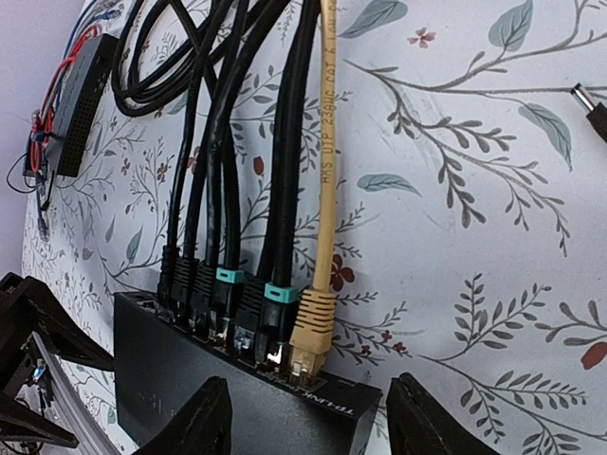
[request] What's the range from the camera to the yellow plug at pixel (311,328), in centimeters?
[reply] I'd say 11.1 cm.
